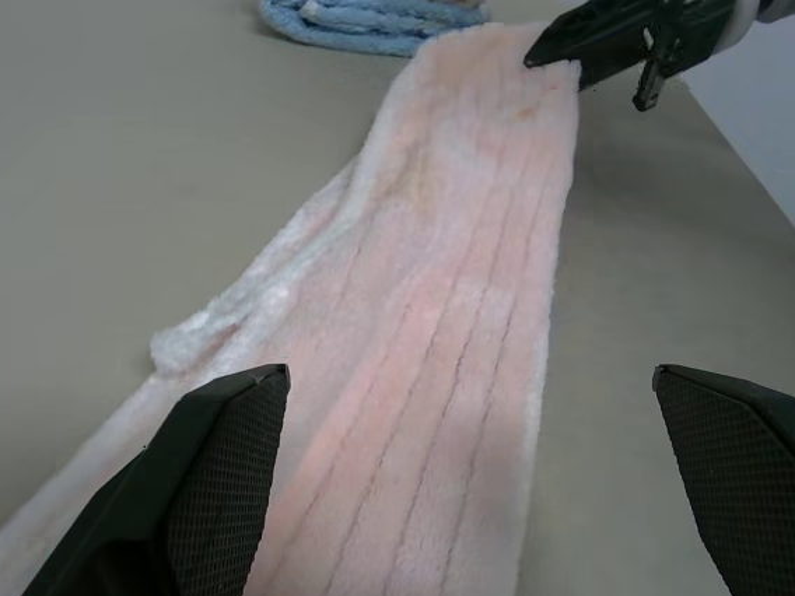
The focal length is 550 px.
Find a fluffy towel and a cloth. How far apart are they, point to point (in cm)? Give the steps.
Fluffy towel: at (400, 294), depth ≈ 19.0 cm
Cloth: at (373, 27), depth ≈ 40.1 cm
Difference in the image plane ≈ 21.7 cm
Depth difference = 40.1 − 19.0 = 21.1 cm
Straight-line distance = √(difference in the image plane² + depth difference²) = √(21.7² + 21.1²) = 30.3 cm
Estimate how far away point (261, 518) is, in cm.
8.8
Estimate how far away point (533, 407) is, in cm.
17.4
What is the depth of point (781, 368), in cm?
21.4
